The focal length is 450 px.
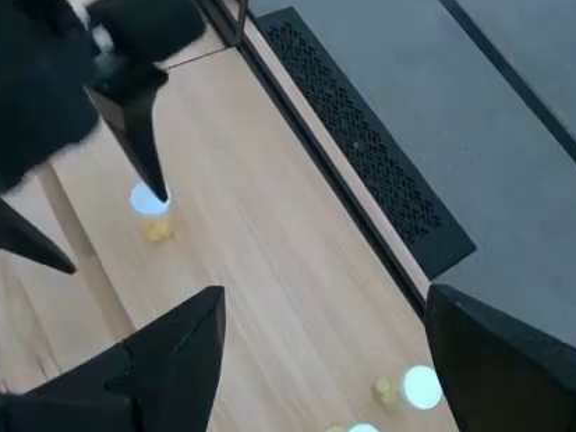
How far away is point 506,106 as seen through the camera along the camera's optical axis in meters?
1.74

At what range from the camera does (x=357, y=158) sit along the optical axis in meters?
0.81

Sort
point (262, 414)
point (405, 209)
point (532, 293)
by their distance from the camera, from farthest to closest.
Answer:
point (532, 293)
point (405, 209)
point (262, 414)

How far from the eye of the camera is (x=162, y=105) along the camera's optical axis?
1.341 feet

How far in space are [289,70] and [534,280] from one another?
3.600 ft

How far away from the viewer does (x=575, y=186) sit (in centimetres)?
163.6

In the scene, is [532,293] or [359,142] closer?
[359,142]

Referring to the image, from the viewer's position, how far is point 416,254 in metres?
0.76

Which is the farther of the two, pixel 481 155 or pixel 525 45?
pixel 525 45

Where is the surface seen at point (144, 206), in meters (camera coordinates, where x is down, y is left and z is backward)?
(-0.007, 0.114, -0.359)

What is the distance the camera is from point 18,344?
0.35 m

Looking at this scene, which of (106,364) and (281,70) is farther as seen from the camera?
(281,70)

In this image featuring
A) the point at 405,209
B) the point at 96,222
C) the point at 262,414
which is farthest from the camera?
the point at 405,209

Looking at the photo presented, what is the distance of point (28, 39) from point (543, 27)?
2300 mm

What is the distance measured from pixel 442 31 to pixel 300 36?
117.8cm

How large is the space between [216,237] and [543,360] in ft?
1.04

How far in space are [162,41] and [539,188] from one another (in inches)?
66.29

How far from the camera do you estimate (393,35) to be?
5.846ft

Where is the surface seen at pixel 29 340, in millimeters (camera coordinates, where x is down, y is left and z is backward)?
(98, 203, -350)

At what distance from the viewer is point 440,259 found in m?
0.76

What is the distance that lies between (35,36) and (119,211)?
0.765 feet

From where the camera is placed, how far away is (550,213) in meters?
1.57

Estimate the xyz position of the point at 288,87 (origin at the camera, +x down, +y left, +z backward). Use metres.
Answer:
(-0.136, 0.000, -0.481)
